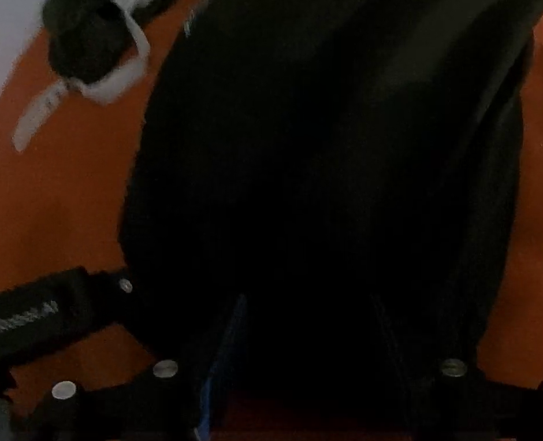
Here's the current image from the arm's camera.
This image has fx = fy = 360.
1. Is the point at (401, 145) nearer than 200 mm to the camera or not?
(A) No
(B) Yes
(B)
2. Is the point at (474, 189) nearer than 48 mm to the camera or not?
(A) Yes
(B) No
(B)
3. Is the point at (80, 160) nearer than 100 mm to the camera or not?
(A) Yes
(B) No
(B)
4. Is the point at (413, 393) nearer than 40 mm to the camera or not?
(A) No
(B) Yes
(A)
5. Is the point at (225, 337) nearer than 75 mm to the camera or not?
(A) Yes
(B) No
(B)
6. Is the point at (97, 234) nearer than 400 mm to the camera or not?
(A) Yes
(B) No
(A)
